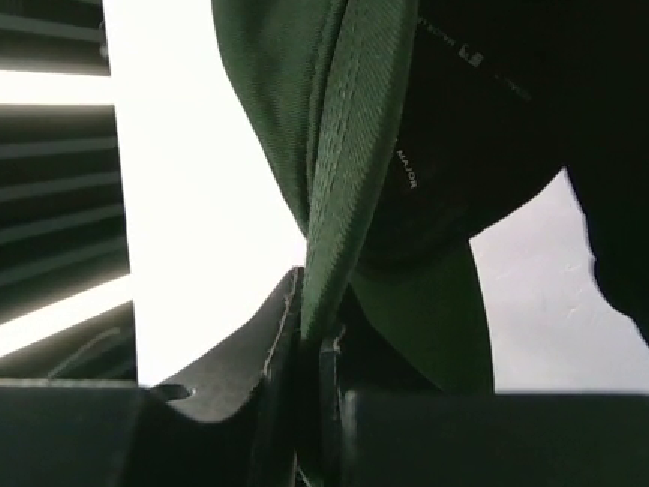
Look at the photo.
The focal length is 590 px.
1. In this picture, how far from the camera is the spot at (603, 430)? I need it in centimeters.
3
2. Work out how far the spot at (0, 253) is from the camera's viewpoint. I need it in centimeters.
212
3. Is the spot at (141, 291) more than 60 cm from where the picture was taken? Return a boolean.
true
4. Which is closer: the spot at (592, 343), the spot at (303, 366)?
spot at (303, 366)
5. Please report the distance between the lens and the spot at (180, 453). I need it in centimeters.
4
6. Estimate how far from the lens the spot at (552, 224) is. I need it in centimeters.
77
